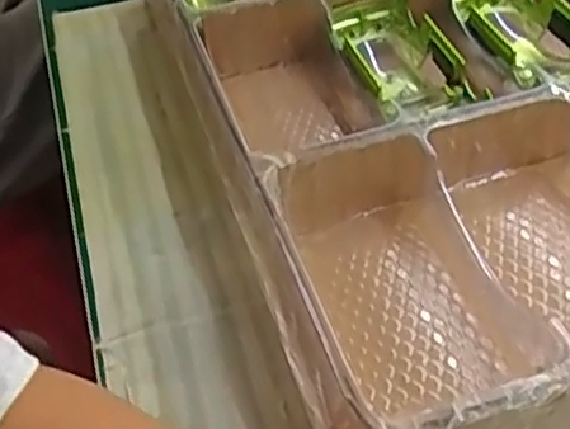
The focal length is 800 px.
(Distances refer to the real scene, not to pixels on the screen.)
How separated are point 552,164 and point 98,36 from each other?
31.5 centimetres

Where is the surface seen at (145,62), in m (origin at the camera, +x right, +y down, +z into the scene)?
(-0.091, -0.099, 0.517)

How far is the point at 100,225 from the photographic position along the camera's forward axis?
0.420m

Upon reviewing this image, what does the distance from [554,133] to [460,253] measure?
0.086 m

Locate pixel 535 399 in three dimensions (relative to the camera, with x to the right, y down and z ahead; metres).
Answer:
(0.085, 0.063, 0.274)

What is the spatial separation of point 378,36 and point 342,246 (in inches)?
6.78

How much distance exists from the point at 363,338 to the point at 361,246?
55mm

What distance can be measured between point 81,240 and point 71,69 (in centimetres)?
15.4

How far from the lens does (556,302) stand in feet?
1.157

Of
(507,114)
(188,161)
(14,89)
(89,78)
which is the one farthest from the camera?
(14,89)

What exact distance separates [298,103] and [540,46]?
153mm

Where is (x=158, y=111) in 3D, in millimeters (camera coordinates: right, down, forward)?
(-77, -63, 485)

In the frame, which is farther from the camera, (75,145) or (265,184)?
(75,145)

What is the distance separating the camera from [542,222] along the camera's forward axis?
38.4 cm

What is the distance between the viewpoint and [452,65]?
1.446 ft

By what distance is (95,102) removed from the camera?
1.612ft

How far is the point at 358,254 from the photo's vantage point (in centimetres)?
38.3

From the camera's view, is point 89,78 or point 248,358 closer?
point 248,358

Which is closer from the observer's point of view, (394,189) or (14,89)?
(394,189)

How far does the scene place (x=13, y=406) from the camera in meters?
0.262

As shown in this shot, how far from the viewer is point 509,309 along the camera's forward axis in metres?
0.356

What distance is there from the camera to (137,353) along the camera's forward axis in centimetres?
36.1

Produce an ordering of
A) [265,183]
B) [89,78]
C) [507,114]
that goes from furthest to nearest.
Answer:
1. [89,78]
2. [507,114]
3. [265,183]
